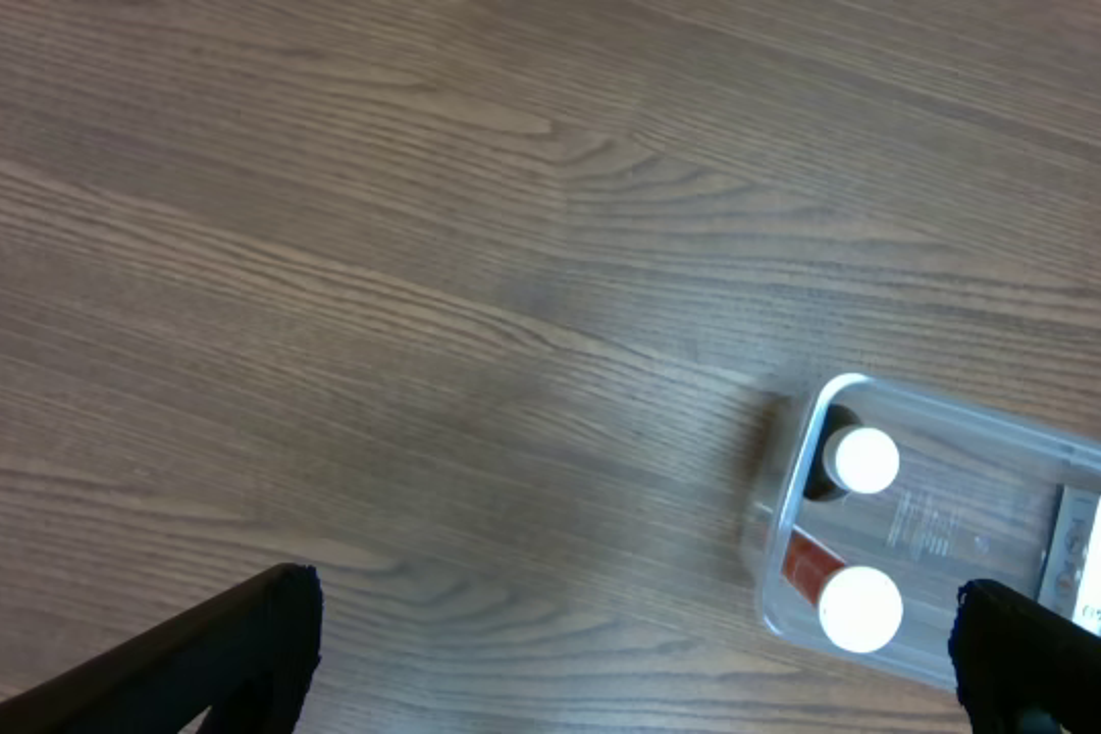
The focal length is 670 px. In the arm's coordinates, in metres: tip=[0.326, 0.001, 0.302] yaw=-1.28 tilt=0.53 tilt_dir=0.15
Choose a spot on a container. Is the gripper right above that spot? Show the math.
Container: at (955, 510)
Going straight down, the gripper lands at: (591, 457)
Error right in the image ≈ 0.229 m
Error up in the image ≈ -0.032 m
Image right, in the arm's axes = (cos(yaw), sin(yaw)) = (cos(-1.28), sin(-1.28)) = (0.287, -0.958)
Image up, in the arm's axes = (-sin(yaw), cos(yaw)) = (0.958, 0.287)
Move = error right * image right + error up * image up = 0.229 * (0.287, -0.958) + (-0.032) * (0.958, 0.287) = (0.035, -0.229) m
New position = tip + move = (0.326, 0.001) + (0.035, -0.229) = (0.361, -0.228) m
Length of the move = sqrt(0.035^2 + (-0.229)^2) = 0.232 m
Lined up (within 0.02 m)? 0.232 >= 0.02, so no
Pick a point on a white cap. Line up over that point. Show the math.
White cap: at (861, 602)
Going straight down, the gripper lands at: (591, 457)
Error right in the image ≈ 0.107 m
Error up in the image ≈ -0.048 m
Image right, in the arm's axes = (cos(yaw), sin(yaw)) = (cos(-1.28), sin(-1.28)) = (0.287, -0.958)
Image up, in the arm's axes = (-sin(yaw), cos(yaw)) = (0.958, 0.287)
Move = error right * image right + error up * image up = 0.107 * (0.287, -0.958) + (-0.048) * (0.958, 0.287) = (-0.015, -0.116) m
New position = tip + move = (0.326, 0.001) + (-0.015, -0.116) = (0.311, -0.115) m
Length of the move = sqrt((-0.015)^2 + (-0.116)^2) = 0.117 m
Lined up before moving (within 0.02 m)? 0.117 >= 0.02, so no
